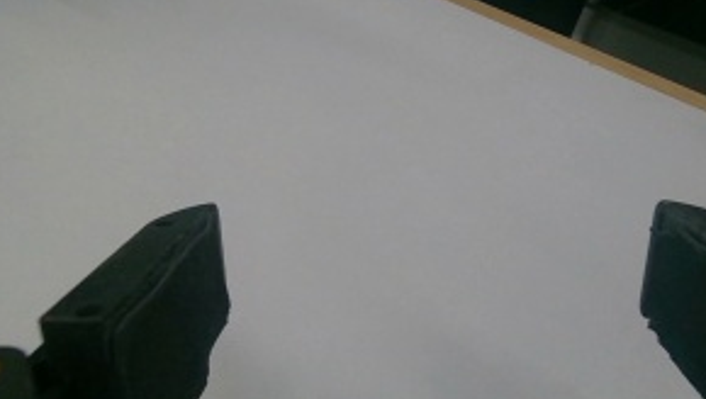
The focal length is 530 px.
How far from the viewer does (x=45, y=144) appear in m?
0.217

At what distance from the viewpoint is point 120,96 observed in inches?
9.90

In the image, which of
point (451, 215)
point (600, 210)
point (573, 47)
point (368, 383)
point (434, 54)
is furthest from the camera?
point (573, 47)

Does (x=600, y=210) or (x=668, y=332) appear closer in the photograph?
(x=668, y=332)

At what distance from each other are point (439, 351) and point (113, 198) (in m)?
0.130

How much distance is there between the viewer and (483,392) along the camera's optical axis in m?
0.163

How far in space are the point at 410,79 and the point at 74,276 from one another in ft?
0.703

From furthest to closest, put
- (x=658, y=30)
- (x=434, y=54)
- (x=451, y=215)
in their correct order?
(x=658, y=30), (x=434, y=54), (x=451, y=215)

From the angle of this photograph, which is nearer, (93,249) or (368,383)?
(368,383)

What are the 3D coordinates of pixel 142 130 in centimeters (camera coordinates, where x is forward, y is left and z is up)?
(23.5, 9.1, 3.0)

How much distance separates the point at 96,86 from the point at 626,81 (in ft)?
1.146

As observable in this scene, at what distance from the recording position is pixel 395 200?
0.227 metres

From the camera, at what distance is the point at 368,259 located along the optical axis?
19.9 centimetres

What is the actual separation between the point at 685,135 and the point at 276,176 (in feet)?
0.885

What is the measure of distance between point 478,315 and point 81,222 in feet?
0.466

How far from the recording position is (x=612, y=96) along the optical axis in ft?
1.163

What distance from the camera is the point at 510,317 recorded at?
0.188 m

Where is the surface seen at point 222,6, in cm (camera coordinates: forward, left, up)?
(35.1, 8.4, 12.7)

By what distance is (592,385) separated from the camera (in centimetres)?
17.1

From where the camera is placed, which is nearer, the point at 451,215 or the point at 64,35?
the point at 451,215

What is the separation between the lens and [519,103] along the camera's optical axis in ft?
1.050

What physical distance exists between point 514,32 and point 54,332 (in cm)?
41.7

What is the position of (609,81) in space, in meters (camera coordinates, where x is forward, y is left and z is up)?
(0.373, -0.188, 0.086)
